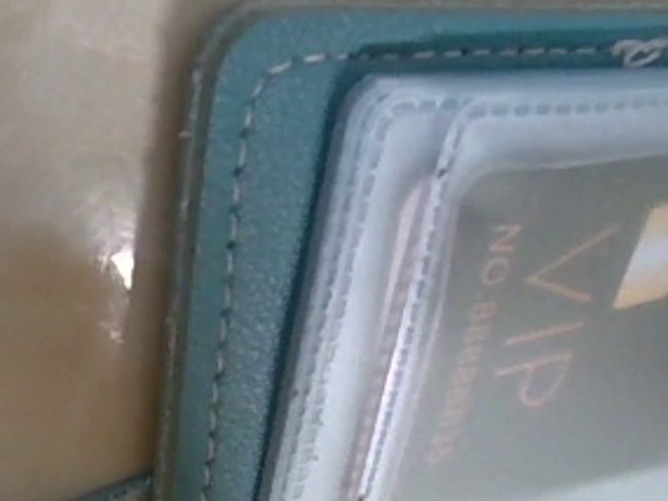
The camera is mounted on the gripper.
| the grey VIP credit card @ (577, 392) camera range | 4.1 in |
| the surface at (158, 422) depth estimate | 3.0 in |
